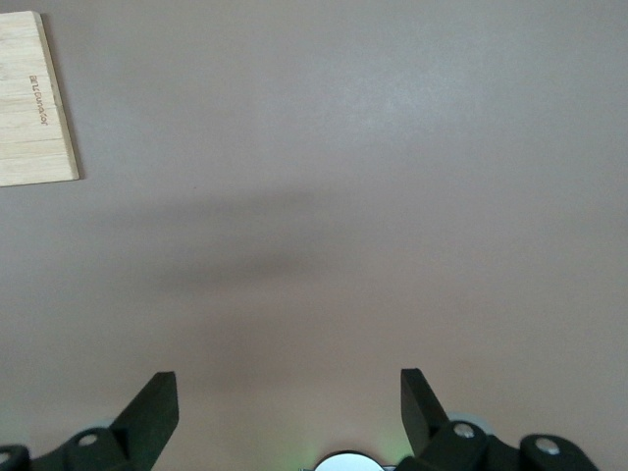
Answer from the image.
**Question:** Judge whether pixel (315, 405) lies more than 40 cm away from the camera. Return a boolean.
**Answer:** True

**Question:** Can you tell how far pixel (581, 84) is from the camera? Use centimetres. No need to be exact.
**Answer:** That's 53 cm.

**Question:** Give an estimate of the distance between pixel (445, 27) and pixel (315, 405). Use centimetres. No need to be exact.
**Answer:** Approximately 64 cm.

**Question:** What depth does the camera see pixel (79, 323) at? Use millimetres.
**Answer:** Pixel (79, 323) sits about 661 mm away.

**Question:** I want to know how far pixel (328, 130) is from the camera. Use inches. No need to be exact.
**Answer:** About 22 in.

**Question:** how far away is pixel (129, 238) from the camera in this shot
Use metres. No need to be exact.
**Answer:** Around 0.62 m.

